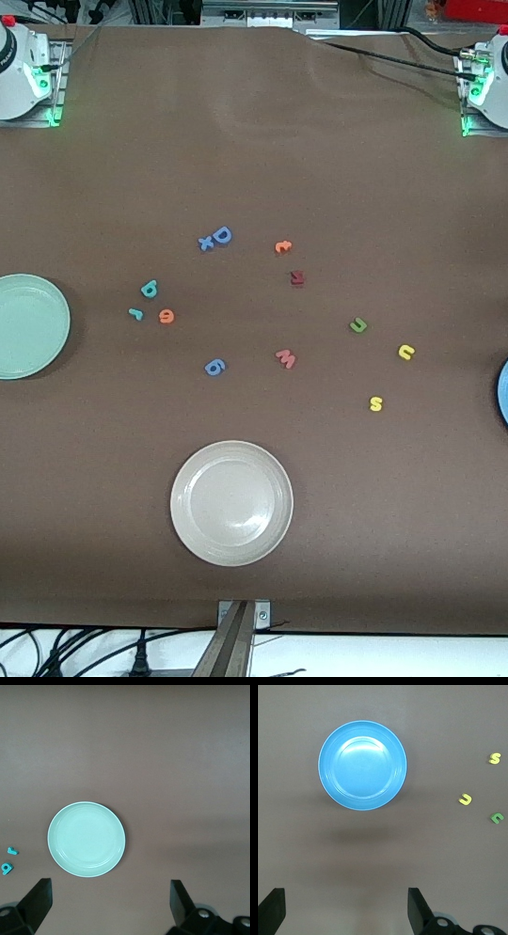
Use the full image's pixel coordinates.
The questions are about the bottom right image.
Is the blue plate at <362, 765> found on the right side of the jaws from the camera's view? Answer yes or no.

Yes.

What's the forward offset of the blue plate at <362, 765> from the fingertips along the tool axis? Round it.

Approx. 33 cm.

